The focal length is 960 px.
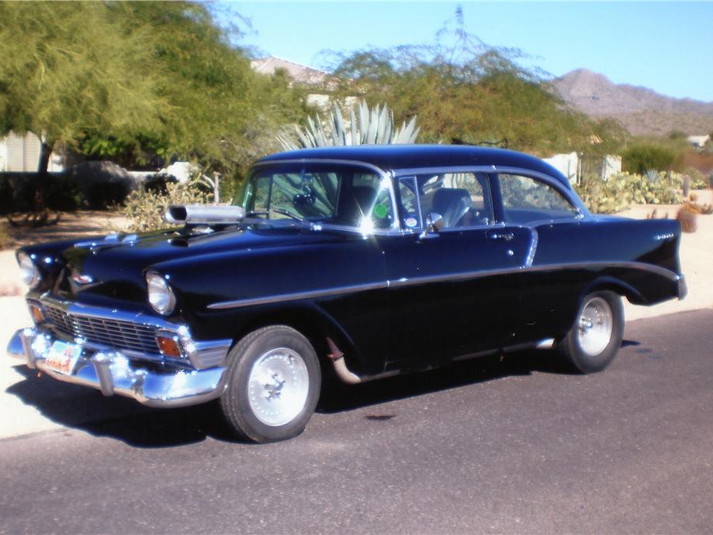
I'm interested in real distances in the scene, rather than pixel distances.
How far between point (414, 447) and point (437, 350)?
0.89 metres

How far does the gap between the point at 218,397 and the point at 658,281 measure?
419 centimetres

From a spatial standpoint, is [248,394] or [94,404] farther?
[94,404]

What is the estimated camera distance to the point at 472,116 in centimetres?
1940

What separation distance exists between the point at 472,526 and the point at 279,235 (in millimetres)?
2469

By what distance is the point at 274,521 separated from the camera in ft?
15.2

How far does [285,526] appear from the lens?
15.1 ft

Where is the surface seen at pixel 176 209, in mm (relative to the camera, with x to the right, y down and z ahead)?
(-1261, -408, 6697)

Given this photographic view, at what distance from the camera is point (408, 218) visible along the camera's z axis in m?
6.49

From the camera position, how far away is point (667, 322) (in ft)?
34.9

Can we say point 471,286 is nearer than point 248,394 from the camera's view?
No

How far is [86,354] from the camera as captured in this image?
225 inches

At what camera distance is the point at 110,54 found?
557 inches

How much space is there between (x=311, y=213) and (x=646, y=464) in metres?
2.71

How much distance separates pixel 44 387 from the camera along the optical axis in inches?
277

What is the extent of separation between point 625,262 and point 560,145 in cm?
1587

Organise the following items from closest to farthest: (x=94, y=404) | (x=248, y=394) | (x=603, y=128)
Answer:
1. (x=248, y=394)
2. (x=94, y=404)
3. (x=603, y=128)

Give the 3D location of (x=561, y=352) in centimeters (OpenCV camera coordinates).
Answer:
(165, 68, 773)

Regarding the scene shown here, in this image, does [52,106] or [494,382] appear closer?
[494,382]

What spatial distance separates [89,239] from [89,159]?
29250 millimetres

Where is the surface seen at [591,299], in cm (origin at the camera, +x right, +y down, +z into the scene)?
(190, 26, 776)

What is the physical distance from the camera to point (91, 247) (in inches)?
240

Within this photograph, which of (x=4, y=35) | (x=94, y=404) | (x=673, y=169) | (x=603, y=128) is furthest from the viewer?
(x=673, y=169)
